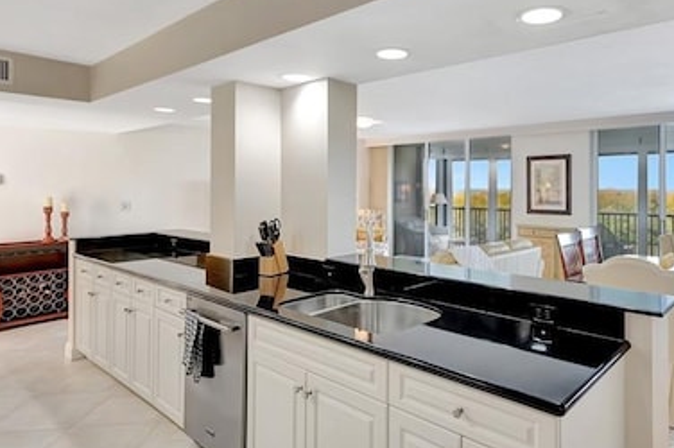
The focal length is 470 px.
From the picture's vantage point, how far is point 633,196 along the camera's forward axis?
5592 mm

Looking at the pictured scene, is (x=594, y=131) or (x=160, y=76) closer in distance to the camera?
(x=160, y=76)

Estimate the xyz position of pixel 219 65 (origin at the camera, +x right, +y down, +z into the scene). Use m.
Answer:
(-0.59, -0.84, 2.54)

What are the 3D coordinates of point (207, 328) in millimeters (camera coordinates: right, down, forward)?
(-607, 502, 2512)

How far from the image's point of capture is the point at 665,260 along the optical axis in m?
3.30

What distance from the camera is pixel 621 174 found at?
570 cm

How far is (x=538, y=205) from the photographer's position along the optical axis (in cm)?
656

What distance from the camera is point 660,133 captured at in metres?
5.19

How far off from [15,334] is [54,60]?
2934mm

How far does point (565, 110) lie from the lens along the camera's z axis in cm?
511

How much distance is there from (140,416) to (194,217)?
3675 mm

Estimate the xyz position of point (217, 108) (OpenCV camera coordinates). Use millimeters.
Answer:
(-730, -751, 3130)

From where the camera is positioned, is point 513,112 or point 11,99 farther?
point 513,112

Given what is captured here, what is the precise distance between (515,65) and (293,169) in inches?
71.7

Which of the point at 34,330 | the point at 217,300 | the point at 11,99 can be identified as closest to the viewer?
the point at 217,300

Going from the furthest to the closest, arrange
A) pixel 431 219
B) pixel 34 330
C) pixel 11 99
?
pixel 431 219 → pixel 34 330 → pixel 11 99

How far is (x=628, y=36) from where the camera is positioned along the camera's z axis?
2.50m

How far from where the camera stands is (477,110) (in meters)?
5.32

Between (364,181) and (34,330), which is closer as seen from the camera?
(34,330)

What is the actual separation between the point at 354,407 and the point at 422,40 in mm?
1485

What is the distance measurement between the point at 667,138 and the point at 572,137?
48.0 inches

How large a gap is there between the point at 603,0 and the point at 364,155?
7554mm

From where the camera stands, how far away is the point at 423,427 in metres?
1.51
